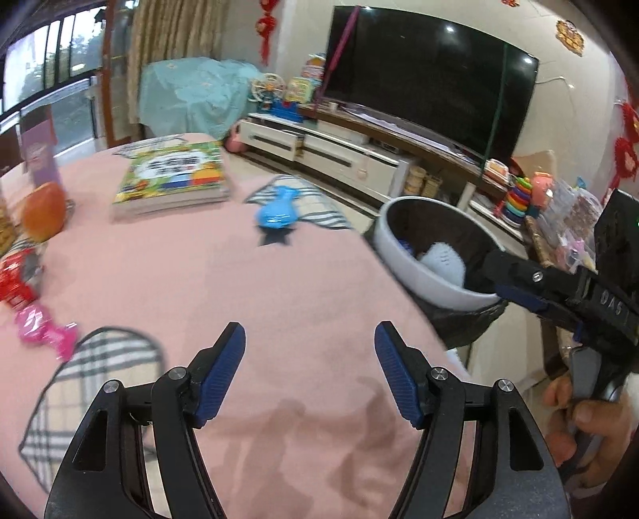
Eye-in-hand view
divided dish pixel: Not in frame.
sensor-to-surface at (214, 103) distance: 52.5 inches.
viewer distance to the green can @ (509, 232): Not found.
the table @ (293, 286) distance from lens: 8.8 inches.
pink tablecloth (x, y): (247, 287)
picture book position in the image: (171, 175)
